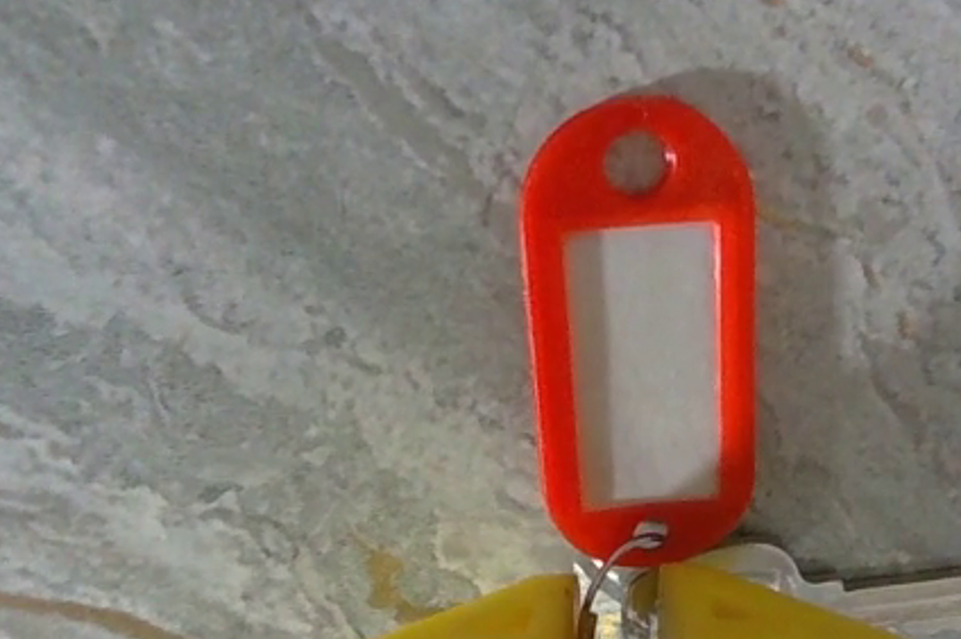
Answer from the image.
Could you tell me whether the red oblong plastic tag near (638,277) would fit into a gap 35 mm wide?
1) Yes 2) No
1)
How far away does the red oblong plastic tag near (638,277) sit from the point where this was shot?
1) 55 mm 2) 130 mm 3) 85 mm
3)
